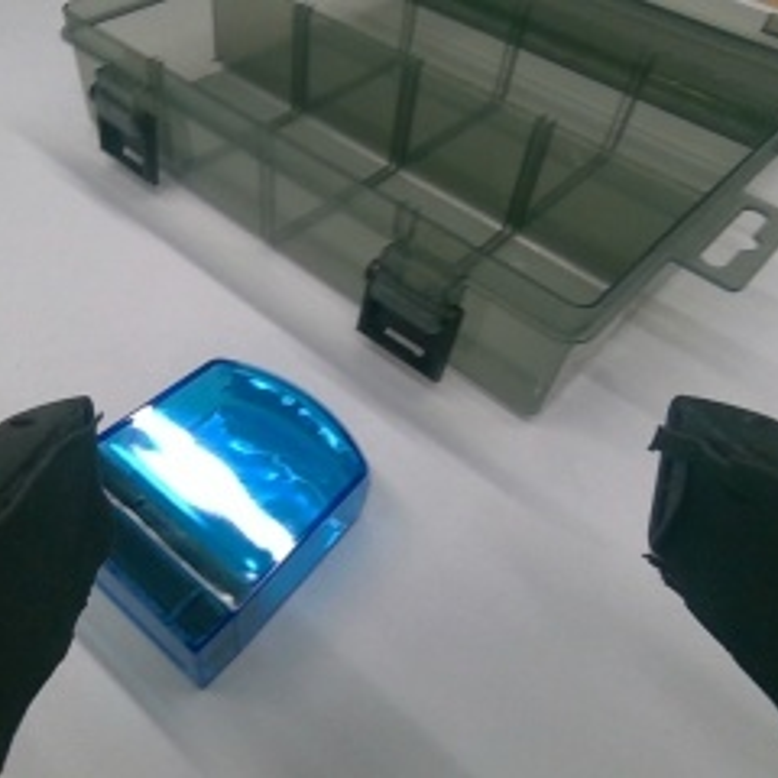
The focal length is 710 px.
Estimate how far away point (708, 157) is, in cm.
23.2
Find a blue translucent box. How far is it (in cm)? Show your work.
Location: (231, 461)
Edge pixels: (116, 598), (313, 401)
Apparent span = sqrt((313 - 116)^2 + (598 - 401)^2) = 279 px
Physical span: about 5.8 cm
Distance = focal length * physical span / apparent span = 710 * 5.8 / 279 = 14.8 cm
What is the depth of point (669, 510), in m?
0.09
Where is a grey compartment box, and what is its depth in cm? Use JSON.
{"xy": [487, 153], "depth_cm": 21.9}
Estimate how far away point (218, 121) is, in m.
0.20
